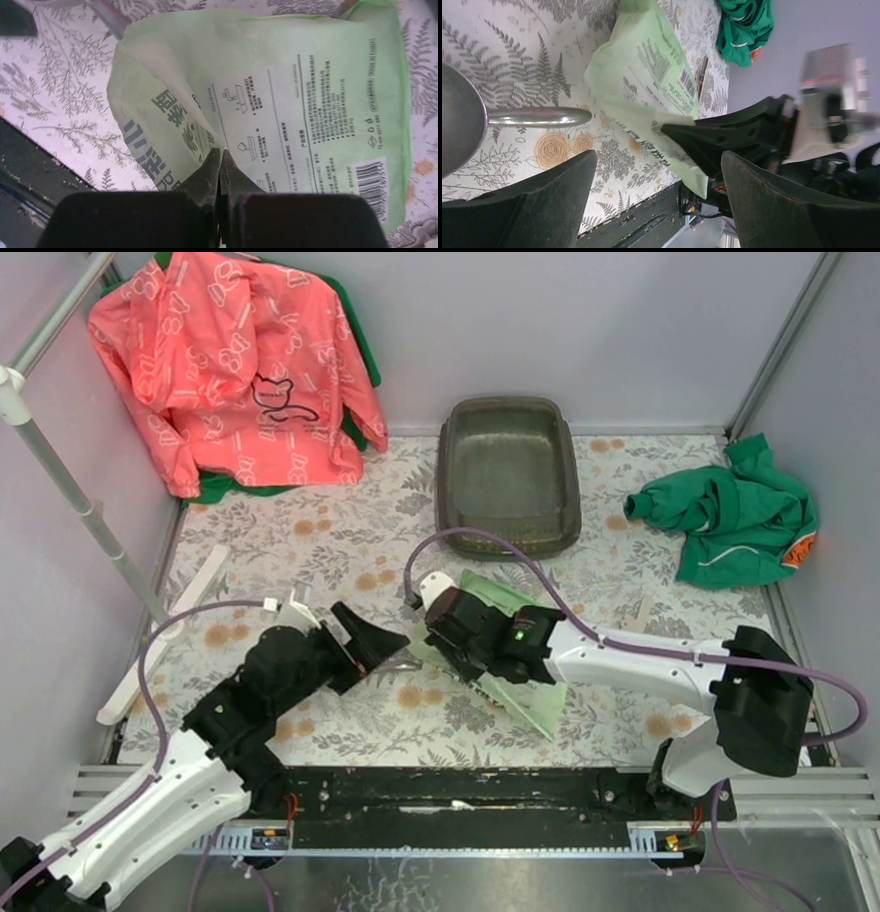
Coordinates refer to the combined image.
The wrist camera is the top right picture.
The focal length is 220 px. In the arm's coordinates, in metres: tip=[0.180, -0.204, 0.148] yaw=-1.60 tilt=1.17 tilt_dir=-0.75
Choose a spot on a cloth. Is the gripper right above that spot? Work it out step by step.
Cloth: at (540, 51)
Where the gripper would land: (541, 135)
Gap right in the picture ≈ 0.004 m
Gap up in the picture ≈ 0.084 m
Picture right, in the arm's axes = (cos(yaw), sin(yaw)) = (cos(-1.60), sin(-1.60)) = (-0.029, -1.000)
Picture up, in the arm's axes = (-sin(yaw), cos(yaw)) = (1.000, -0.029)
Move = gap right × picture right + gap up × picture up = 0.004 × (-0.029, -1.000) + 0.084 × (1.000, -0.029) = (0.084, -0.006) m
Target = tip + move = (0.180, -0.204) + (0.084, -0.006) = (0.264, -0.210) m
Length of the move = √(0.084² + (-0.006)²) = 0.084 m
Lined up (within 0.02 m)? 0.084 ≥ 0.02, so no
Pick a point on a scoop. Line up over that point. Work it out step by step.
Scoop: at (527, 117)
Where the gripper would land: (541, 135)
Gap right in the picture ≈ -0.032 m
Gap up in the picture ≈ 0.022 m
Picture right, in the arm's axes = (cos(yaw), sin(yaw)) = (cos(-1.60), sin(-1.60)) = (-0.029, -1.000)
Picture up, in the arm's axes = (-sin(yaw), cos(yaw)) = (1.000, -0.029)
Move = gap right × picture right + gap up × picture up = -0.032 × (-0.029, -1.000) + 0.022 × (1.000, -0.029) = (0.023, 0.031) m
Target = tip + move = (0.180, -0.204) + (0.023, 0.031) = (0.203, -0.173) m
Length of the move = √(0.023² + 0.031²) = 0.039 m
Lined up already (within 0.02 m)? 0.039 ≥ 0.02, so no
